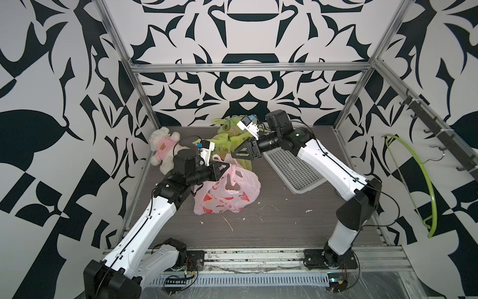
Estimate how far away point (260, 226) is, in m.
0.845
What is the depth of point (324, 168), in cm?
51.3
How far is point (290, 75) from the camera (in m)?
0.997
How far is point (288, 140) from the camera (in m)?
0.568
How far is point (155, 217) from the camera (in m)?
0.475
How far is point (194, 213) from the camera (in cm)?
82.1
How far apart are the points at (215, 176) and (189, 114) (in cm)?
68.1
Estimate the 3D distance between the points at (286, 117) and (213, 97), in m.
0.624
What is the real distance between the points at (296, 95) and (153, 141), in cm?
84.7
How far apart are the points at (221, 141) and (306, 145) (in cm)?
43.5
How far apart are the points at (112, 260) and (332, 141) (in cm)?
120.4
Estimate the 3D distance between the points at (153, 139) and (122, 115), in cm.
18.7
